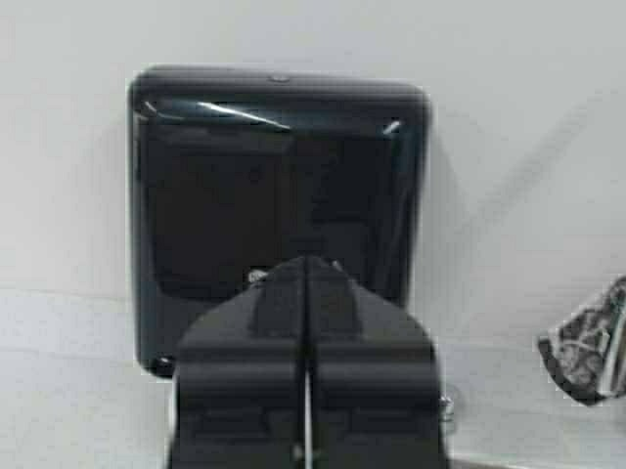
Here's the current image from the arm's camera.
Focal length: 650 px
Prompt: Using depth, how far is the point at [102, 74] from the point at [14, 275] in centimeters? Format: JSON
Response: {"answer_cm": 29.4}

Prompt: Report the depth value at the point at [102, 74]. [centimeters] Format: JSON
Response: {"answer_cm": 73.6}

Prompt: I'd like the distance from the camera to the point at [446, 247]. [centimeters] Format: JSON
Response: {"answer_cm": 77.4}

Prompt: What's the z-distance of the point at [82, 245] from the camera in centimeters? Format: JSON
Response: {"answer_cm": 81.6}

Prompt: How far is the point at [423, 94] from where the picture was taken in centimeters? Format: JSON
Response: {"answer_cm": 62.3}

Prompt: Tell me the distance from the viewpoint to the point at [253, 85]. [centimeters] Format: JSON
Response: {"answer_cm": 59.5}

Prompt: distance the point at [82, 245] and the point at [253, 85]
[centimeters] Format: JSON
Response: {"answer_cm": 35.5}

